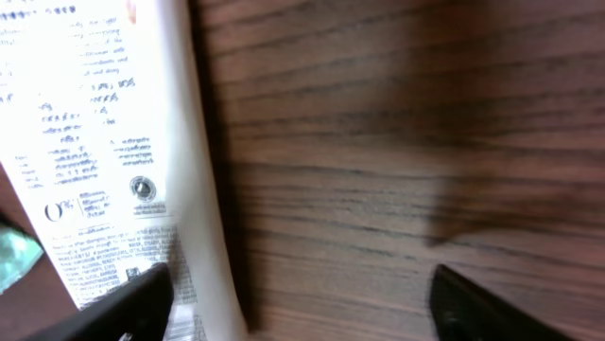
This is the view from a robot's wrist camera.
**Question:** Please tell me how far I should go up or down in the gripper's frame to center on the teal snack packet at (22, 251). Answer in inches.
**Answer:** Move 2.1 in down.

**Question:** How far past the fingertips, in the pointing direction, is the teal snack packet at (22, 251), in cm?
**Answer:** About 7.7 cm.

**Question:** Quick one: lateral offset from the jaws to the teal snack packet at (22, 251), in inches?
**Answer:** Roughly 6.8 in left.

